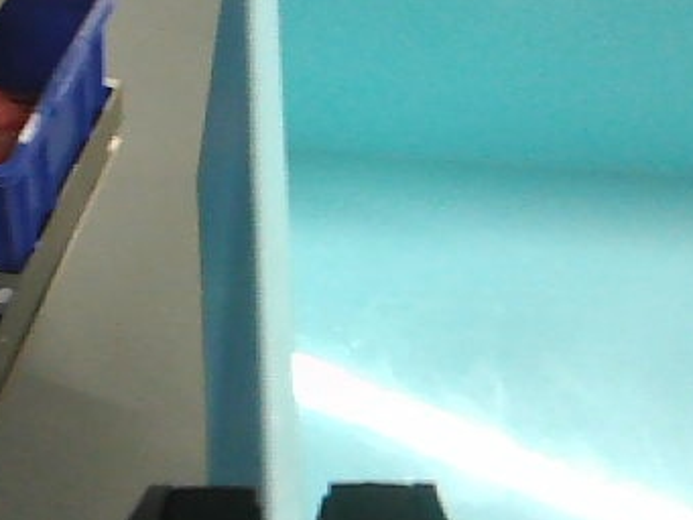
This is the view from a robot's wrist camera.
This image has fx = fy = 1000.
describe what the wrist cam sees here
A light turquoise container fills most of the right side, and no objects are visible in the part of it we can see. To the left is a plain grey-brown surface, with part of a darker blue bin holding something reddish at the far left edge. Two dark gripper tips show at the bottom, on either side of the container's wall.
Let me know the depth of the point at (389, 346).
9.6 in or so.
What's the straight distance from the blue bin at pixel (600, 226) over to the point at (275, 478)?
Somewhere around 7.0 in.
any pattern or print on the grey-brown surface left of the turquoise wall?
No, it looks plain with no visible print, just some soft shading.
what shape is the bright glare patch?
It's a long diagonal streak that slopes down to the right.
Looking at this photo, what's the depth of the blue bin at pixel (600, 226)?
Approximately 10.4 in.
